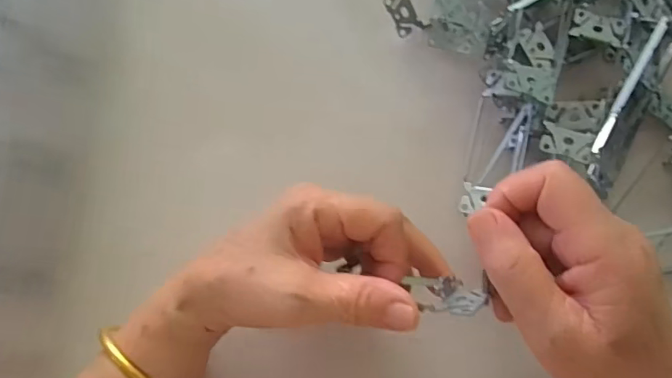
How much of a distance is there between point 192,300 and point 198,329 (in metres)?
0.02

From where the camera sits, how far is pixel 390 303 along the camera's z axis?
0.802 ft

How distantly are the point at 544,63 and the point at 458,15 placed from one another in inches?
2.72

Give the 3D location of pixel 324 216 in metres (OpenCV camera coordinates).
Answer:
(-0.005, 0.014, 0.255)

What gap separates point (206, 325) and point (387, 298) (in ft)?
0.33

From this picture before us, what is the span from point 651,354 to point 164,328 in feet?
0.77

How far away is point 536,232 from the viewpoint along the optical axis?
24.7 cm

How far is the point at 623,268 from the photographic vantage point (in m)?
0.21

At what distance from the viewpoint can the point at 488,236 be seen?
0.24 m

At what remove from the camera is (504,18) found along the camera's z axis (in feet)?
1.05

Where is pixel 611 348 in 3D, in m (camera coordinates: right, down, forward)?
(0.121, 0.069, 0.214)

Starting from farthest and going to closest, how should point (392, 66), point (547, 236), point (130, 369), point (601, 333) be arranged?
point (392, 66), point (130, 369), point (547, 236), point (601, 333)

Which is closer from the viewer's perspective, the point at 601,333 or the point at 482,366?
the point at 601,333

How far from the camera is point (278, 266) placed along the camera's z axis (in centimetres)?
25.0

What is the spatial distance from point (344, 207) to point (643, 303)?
0.468ft

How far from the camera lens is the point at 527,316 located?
0.22m

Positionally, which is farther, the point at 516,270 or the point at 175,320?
the point at 175,320

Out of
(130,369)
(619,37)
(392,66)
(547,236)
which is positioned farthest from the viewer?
(392,66)

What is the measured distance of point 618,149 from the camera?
0.34 meters

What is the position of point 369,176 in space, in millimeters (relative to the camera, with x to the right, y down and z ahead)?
(28, -11, 398)

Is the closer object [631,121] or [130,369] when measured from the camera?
[130,369]

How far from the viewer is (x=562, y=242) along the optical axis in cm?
22.8

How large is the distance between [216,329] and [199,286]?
29mm
